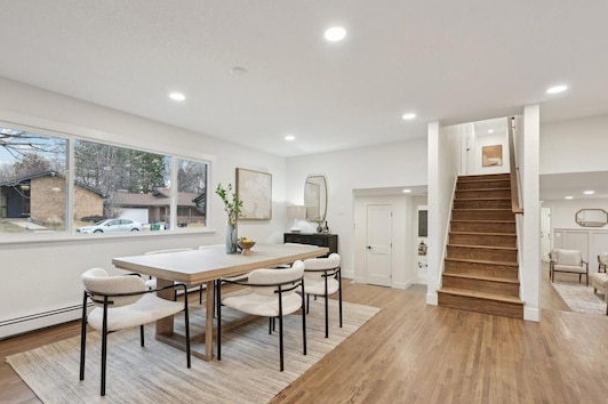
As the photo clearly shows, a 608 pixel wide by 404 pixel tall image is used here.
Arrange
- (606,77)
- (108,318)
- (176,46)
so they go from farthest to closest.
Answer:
1. (606,77)
2. (176,46)
3. (108,318)

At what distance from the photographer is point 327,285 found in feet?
9.98

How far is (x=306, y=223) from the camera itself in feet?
21.6

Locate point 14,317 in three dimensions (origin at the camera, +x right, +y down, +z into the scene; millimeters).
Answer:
(-2966, 1191, 2840)

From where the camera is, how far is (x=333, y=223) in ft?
20.4

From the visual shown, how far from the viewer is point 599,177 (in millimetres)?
4497

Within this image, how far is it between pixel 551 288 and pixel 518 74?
6764 mm

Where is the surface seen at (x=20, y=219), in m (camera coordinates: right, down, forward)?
(-3.03, 0.19, 3.00)

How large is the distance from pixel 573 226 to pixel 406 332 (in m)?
9.87

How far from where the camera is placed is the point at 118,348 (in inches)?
102

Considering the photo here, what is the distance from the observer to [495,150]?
778 centimetres

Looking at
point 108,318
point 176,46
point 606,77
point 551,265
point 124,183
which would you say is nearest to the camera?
point 108,318

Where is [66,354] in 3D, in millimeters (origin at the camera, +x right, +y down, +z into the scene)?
(-2103, 1355, 2459)

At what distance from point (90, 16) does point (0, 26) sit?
0.75 metres

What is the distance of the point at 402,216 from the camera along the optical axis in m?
6.02

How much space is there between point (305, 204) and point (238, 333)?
3.78m

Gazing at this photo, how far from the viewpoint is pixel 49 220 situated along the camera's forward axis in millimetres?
3213

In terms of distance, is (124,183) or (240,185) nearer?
(124,183)

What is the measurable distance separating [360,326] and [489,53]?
9.66 feet

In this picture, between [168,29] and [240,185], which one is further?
[240,185]

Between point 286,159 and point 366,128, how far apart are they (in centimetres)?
263

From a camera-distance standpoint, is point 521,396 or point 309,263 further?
point 309,263

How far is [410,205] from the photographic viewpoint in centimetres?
619
